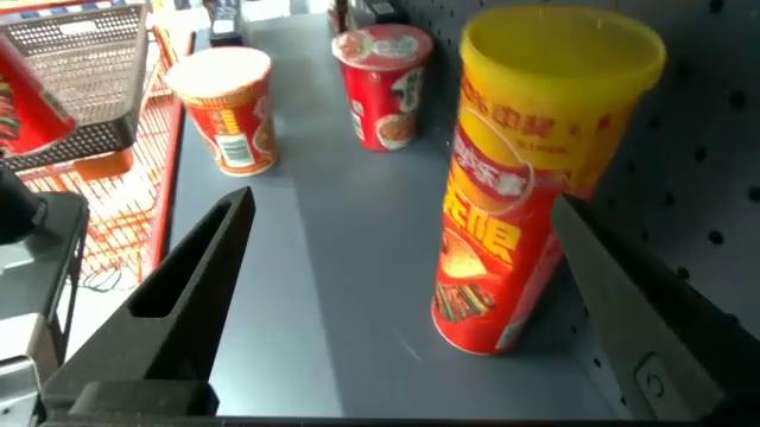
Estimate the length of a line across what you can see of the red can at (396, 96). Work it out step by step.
Real size ≈ 12.6 cm
Opposite edges: (376, 25), (409, 141)
Apparent size = sqrt((409 - 376)^2 + (141 - 25)^2) = 121 px
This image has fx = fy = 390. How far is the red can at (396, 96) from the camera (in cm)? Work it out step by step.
Depth = focal length * real size / apparent size = 390 * 12.6 / 121 = 40.6 cm
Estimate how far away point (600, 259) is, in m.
0.096
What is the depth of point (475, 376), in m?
0.276
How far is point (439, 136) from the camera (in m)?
0.440
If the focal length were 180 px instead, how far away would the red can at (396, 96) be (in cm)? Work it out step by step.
Depth = focal length * real size / apparent size = 180 * 12.6 / 121 = 18.7 cm
